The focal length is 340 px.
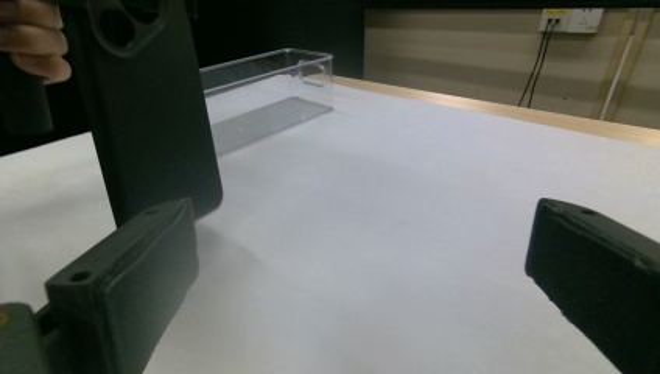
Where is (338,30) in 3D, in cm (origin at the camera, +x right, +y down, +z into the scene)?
(3.5, -60.0, 129.8)

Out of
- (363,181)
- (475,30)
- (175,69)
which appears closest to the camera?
(175,69)

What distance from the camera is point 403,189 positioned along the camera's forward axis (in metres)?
0.292

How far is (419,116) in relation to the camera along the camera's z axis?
429mm

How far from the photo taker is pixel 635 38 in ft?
3.629

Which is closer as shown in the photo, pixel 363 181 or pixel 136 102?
pixel 136 102

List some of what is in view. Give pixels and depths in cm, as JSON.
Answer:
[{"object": "case", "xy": [148, 109], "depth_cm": 17.7}]

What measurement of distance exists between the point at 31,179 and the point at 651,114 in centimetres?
166.9

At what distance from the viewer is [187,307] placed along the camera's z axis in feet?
0.666

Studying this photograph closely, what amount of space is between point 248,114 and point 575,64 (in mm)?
1350

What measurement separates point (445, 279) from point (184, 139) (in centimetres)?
17.7

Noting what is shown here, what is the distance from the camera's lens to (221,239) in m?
0.254

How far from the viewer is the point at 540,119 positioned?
44.0cm

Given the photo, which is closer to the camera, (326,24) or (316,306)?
(316,306)

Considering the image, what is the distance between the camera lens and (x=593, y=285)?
0.235ft

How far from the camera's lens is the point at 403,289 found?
0.663ft

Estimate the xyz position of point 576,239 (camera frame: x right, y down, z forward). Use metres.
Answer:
(0.055, 0.012, 0.075)

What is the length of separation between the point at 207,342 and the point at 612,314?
7.02 inches
